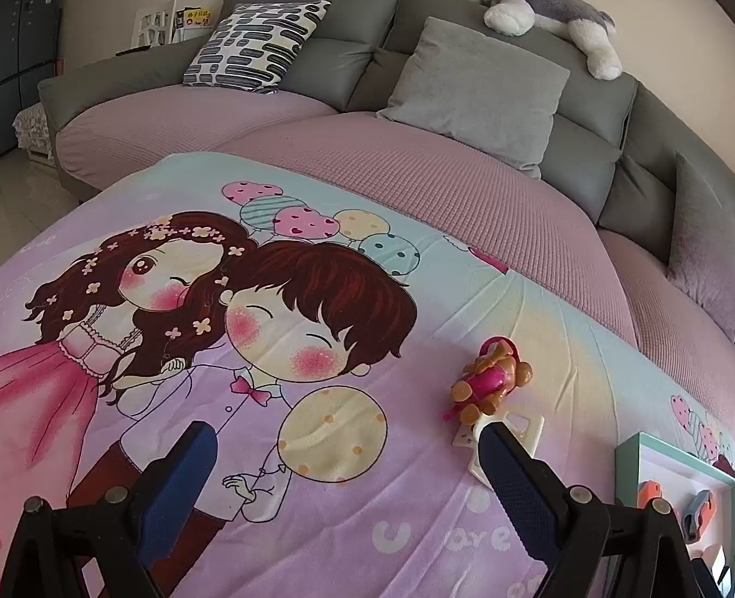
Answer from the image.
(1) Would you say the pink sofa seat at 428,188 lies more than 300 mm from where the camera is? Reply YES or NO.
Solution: YES
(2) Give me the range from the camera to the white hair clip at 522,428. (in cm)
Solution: ~18 cm
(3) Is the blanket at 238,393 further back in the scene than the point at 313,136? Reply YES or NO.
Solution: NO
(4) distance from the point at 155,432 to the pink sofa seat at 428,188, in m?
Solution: ~0.45 m
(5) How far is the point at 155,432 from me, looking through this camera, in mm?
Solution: ~153 mm
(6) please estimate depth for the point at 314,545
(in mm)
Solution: ~134 mm
